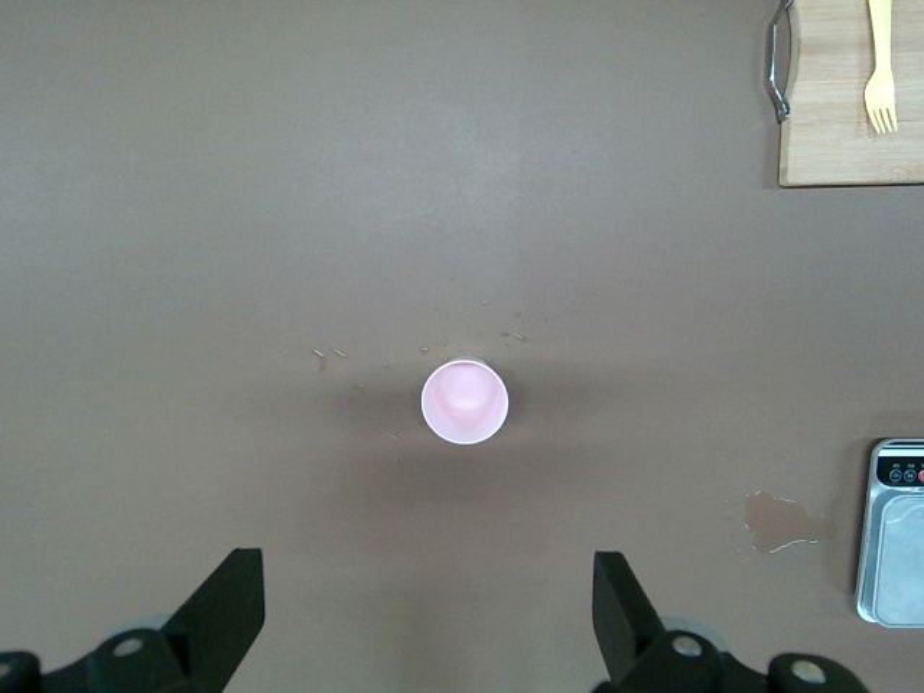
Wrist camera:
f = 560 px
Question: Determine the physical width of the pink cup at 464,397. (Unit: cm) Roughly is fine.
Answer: roughly 8 centimeters

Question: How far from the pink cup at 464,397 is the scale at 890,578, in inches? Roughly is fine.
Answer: roughly 19 inches

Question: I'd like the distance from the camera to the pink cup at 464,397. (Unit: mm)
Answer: roughly 564 millimeters

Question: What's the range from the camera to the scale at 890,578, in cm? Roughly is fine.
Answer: roughly 57 centimeters

